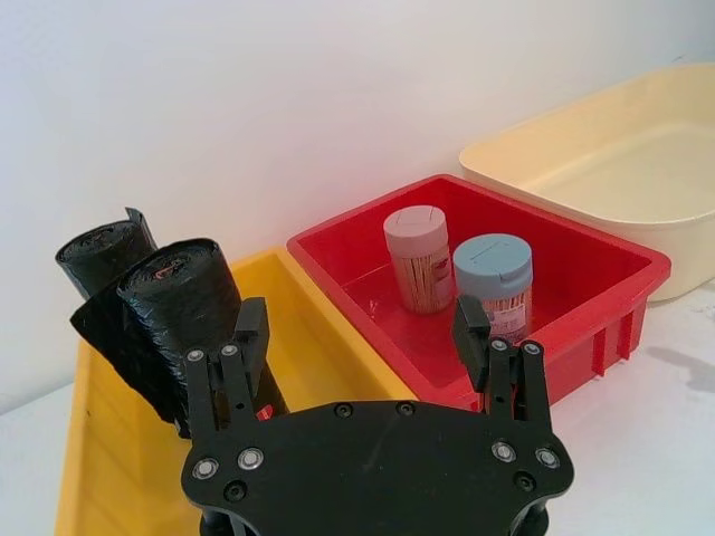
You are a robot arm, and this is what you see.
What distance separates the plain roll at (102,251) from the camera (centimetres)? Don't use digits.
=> Twenty-five centimetres.
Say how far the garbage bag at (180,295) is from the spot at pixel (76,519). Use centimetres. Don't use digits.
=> Fifteen centimetres.
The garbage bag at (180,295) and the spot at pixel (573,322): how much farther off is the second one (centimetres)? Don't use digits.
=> Eight centimetres.
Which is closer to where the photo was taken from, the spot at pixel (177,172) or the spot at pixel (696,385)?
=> The spot at pixel (696,385).
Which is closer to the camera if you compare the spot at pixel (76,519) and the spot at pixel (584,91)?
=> The spot at pixel (76,519).
